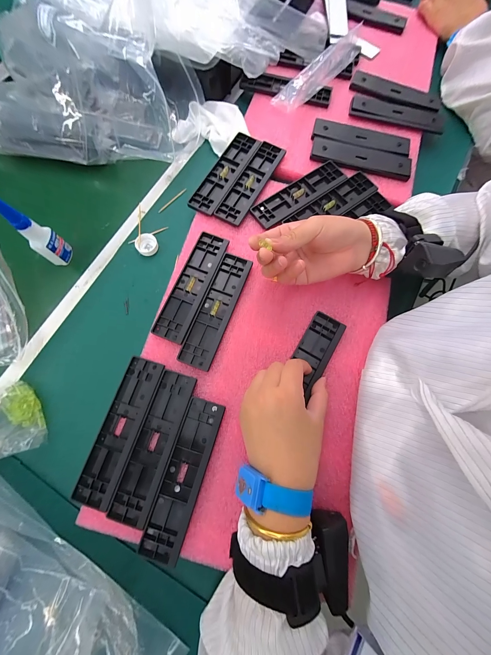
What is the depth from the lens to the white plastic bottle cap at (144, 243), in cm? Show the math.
Edge pixels: (134, 245), (158, 245)
True size across the view ≈ 3.6 cm
Size in pixels = 158 - 134 = 24 px
Focal length ≈ 240 px
Depth = focal length × true size / size in pixels = 240 × 3.6 / 24 = 36.0 cm
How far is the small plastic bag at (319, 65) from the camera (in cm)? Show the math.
Edge pixels: (272, 105), (361, 24)
True size across the view ≈ 21.2 cm
Size in pixels = √((361 - 272)² + (105 - 24)²) = 120 px
Depth = focal length × true size / size in pixels = 240 × 21.2 / 120 = 42.4 cm
